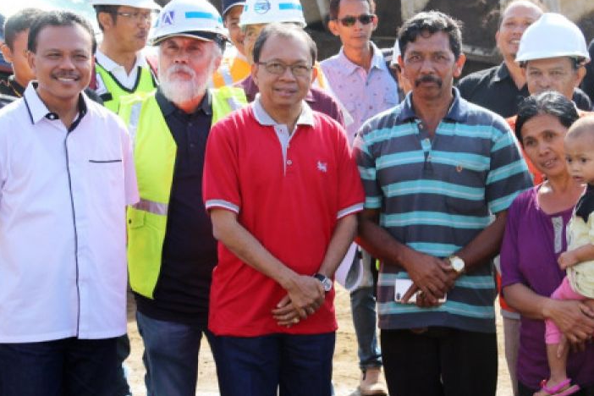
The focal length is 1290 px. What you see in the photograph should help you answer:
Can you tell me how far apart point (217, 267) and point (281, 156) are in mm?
460

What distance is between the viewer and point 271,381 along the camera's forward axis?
14.8ft

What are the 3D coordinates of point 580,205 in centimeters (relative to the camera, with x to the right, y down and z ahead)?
(92, 2, 419)

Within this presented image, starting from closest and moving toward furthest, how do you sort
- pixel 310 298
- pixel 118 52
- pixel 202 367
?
pixel 310 298
pixel 118 52
pixel 202 367

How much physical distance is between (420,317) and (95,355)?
116 cm

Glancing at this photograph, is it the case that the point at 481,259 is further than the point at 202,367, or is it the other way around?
the point at 202,367

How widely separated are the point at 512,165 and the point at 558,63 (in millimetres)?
906

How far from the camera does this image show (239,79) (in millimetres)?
6460

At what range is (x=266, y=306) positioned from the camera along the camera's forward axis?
175 inches

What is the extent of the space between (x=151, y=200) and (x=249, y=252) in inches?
21.8

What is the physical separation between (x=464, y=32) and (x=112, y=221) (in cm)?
623

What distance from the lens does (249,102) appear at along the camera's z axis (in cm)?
531

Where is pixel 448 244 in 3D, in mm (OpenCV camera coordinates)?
(543, 166, 4635)

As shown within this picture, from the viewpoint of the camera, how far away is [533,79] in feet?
17.7

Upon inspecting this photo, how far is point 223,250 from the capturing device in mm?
4519

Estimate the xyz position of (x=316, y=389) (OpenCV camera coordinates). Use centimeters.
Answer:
(7, 67, 453)

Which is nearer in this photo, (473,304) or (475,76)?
(473,304)

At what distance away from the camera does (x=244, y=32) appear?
19.4ft

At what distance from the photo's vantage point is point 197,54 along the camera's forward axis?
4827 millimetres

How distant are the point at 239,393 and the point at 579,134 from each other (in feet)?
4.78

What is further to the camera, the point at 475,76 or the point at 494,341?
the point at 475,76

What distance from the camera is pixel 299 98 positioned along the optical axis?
4513 mm

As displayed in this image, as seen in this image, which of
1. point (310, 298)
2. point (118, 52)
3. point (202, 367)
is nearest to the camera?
point (310, 298)
